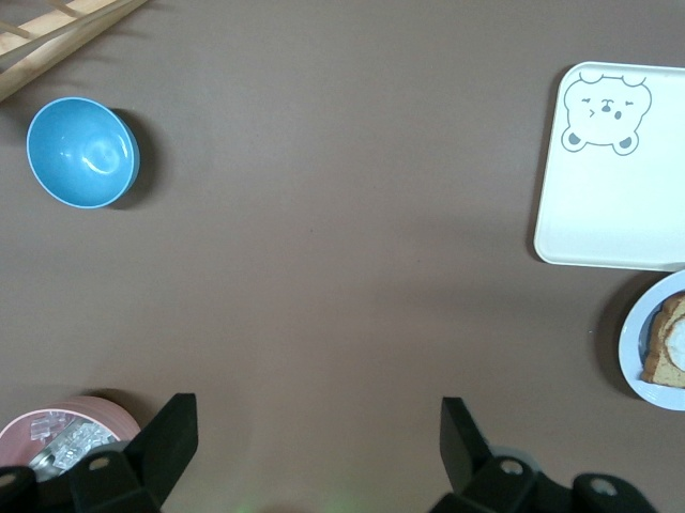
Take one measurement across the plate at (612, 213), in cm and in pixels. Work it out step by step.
Physical size: about 26.9 cm
Edge pixels: (608, 266), (622, 64)
Size in the image = sqrt((622 - 608)^2 + (266 - 64)^2) = 202 px
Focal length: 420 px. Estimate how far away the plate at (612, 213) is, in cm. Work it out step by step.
Distance from the camera = focal length * physical size / size in the image = 420 * 26.9 / 202 = 55.9 cm
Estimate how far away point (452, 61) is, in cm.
53.7
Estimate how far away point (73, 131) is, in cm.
53.8
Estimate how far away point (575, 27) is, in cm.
52.7
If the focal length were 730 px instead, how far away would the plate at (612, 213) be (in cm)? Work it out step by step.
Distance from the camera = focal length * physical size / size in the image = 730 * 26.9 / 202 = 97.2 cm
